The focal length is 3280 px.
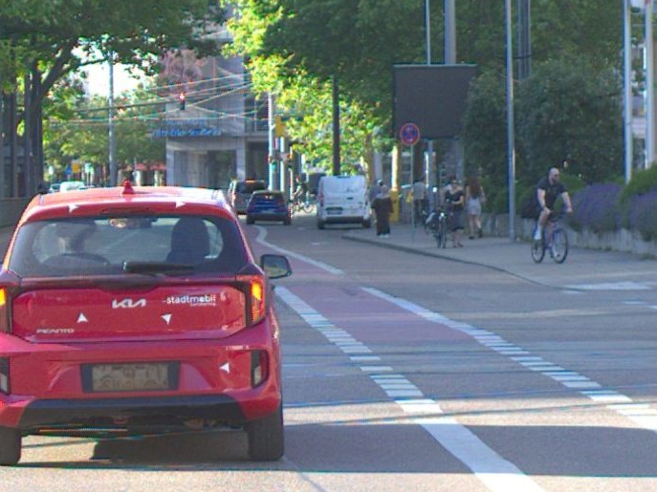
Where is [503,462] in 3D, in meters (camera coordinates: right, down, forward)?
(0.88, 1.09, 16.55)

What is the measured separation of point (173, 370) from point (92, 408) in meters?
0.46

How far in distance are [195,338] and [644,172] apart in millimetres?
51782

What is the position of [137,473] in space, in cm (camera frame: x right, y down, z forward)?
(-93, 110, 1599)

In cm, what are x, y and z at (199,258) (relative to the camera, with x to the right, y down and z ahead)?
(-66, 6, 1659)

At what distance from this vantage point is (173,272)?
16.7m

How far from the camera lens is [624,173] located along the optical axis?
7107cm

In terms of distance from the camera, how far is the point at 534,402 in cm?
2117

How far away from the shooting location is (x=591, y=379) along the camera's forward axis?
75.8 ft

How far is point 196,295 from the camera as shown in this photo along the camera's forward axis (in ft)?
54.4

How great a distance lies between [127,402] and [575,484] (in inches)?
96.6

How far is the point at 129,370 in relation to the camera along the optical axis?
16.6 m

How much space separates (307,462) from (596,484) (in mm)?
1852

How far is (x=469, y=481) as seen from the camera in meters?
15.7

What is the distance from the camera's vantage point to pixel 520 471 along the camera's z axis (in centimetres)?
1614

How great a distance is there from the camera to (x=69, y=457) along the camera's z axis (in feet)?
56.5
